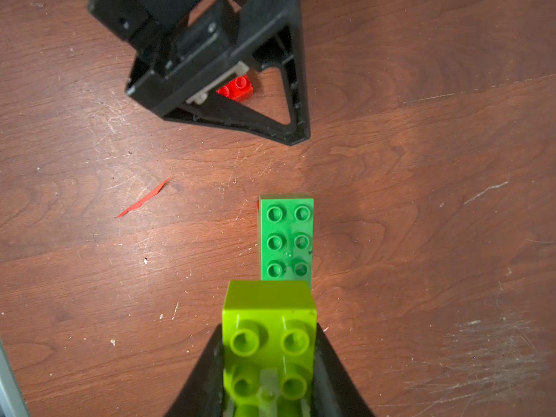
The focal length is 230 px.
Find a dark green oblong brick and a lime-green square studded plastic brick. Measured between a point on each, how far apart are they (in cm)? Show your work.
Dark green oblong brick: at (286, 240), depth ≈ 14.1 cm
Lime-green square studded plastic brick: at (269, 310), depth ≈ 8.0 cm
Offset across the image ≈ 1.7 cm
Depth offset = 14.1 - 8.0 = 6.1 cm
Total distance = √(offset across the image² + depth offset²) = √(1.7² + 6.1²) = 6.3 cm
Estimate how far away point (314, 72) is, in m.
0.215
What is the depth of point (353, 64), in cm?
21.7
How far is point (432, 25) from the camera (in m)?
0.217
